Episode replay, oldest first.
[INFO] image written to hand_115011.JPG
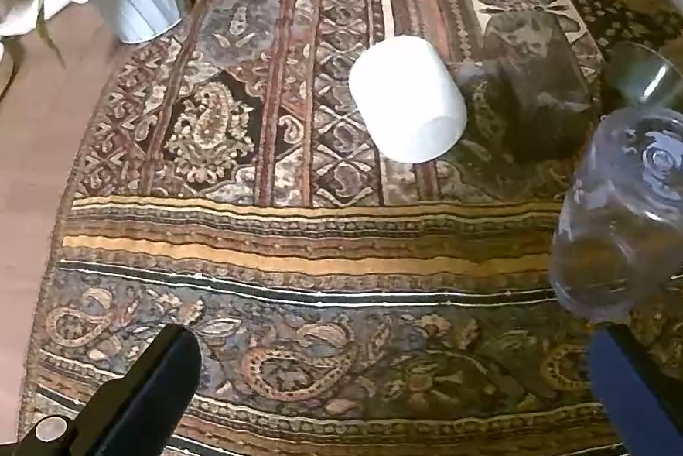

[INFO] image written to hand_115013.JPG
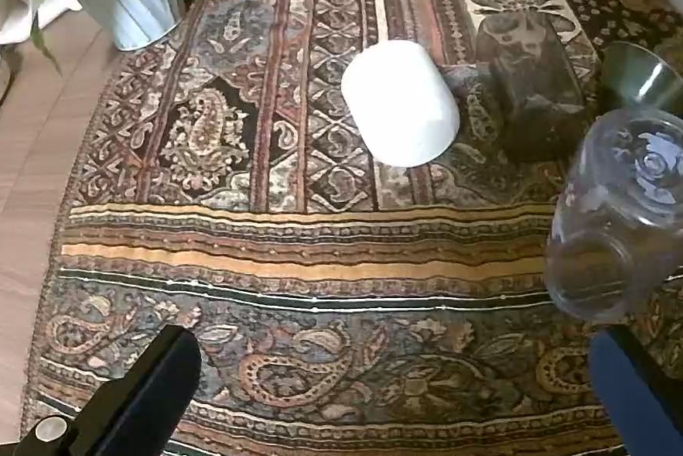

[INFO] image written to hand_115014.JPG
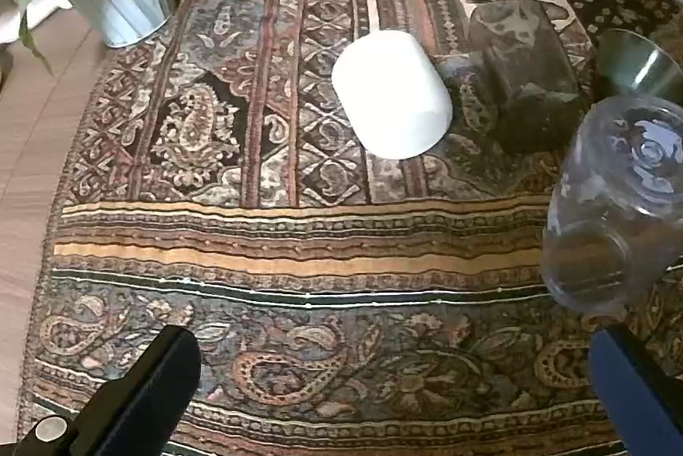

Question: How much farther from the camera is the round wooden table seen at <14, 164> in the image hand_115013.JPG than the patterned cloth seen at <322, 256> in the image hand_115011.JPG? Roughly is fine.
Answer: 9cm

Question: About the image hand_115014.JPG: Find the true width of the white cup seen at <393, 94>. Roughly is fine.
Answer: 6cm

